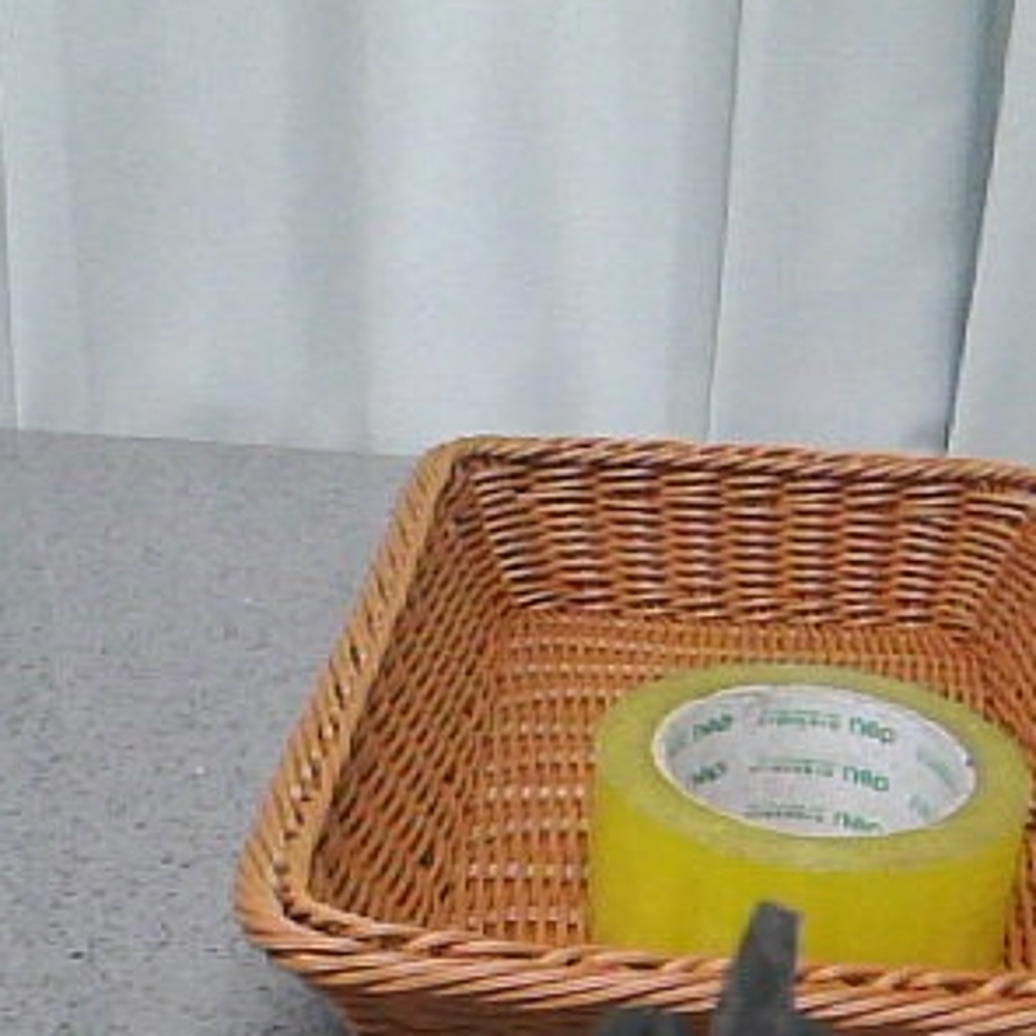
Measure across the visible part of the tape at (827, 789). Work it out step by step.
Real size ≈ 10.3 cm
Edges: (592, 800), (1022, 824)
Apparent size = √((1022 - 592)² + (824 - 800)²) = 431 px
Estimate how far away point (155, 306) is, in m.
0.765
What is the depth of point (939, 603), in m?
0.641
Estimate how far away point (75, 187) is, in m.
0.736
